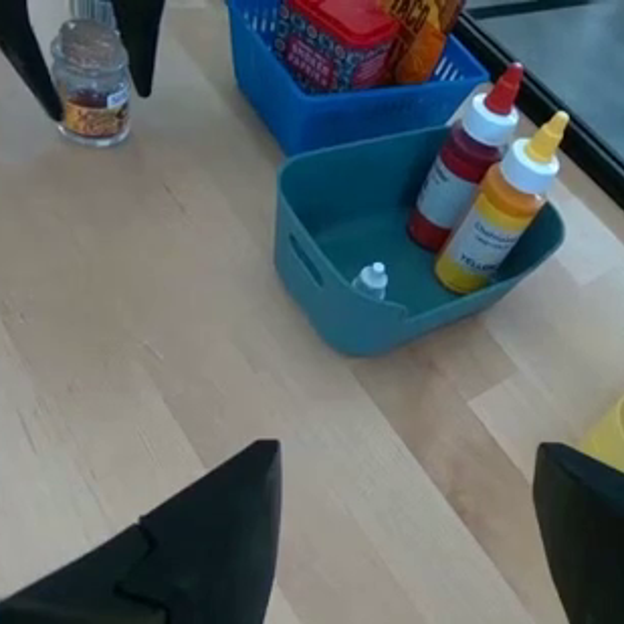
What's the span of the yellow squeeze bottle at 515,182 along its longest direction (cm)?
11.7 centimeters

